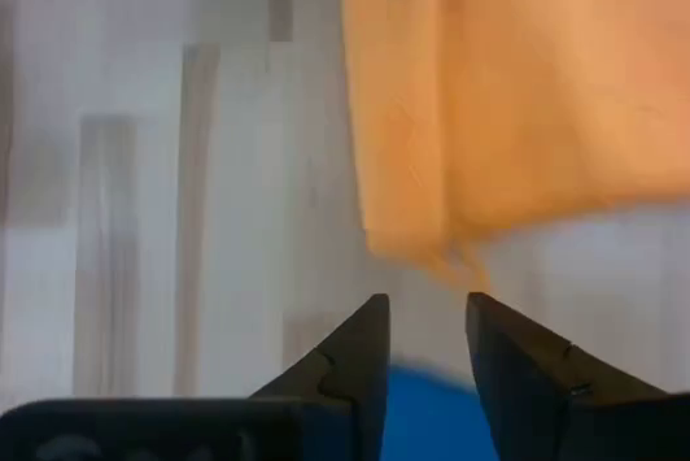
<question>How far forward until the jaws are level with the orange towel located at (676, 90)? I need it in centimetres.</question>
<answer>3.6 centimetres forward.</answer>
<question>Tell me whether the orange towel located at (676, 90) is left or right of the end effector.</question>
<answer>Looks like right.</answer>
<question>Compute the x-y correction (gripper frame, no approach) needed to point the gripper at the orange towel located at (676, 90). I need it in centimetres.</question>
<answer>The gripper should go 7.6 centimetres right and 5.3 centimetres up.</answer>
